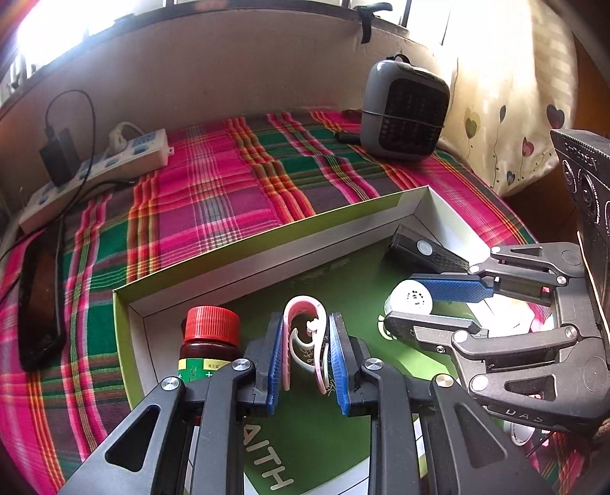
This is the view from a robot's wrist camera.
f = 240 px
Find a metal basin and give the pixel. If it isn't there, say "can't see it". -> can't see it
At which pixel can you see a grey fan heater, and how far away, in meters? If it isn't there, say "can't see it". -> <404, 114>, 0.22 meters
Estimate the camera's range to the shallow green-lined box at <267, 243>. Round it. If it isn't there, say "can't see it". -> 0.13 meters
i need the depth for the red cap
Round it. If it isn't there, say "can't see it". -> 0.10 meters
